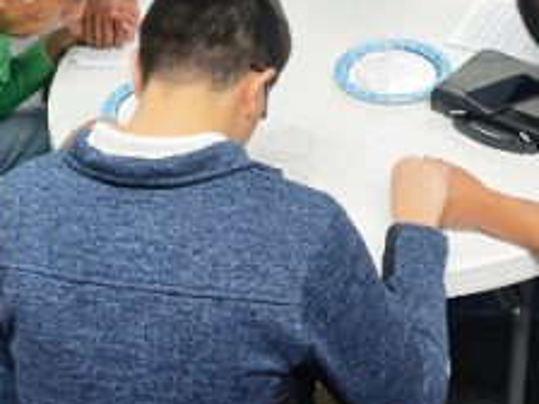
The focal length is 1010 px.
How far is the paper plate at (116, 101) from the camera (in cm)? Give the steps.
Edge pixels: (121, 83), (121, 121)
Actual size ≈ 6.3 cm
Size in pixels = 121 - 83 = 38 px
Depth = focal length * actual size / size in pixels = 1010 * 6.3 / 38 = 167.4 cm
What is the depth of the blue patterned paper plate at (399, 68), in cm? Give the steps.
Edge pixels: (333, 68), (451, 68)
Actual size ≈ 20.3 cm
Size in pixels = 451 - 333 = 118 px
Depth = focal length * actual size / size in pixels = 1010 * 20.3 / 118 = 173.8 cm
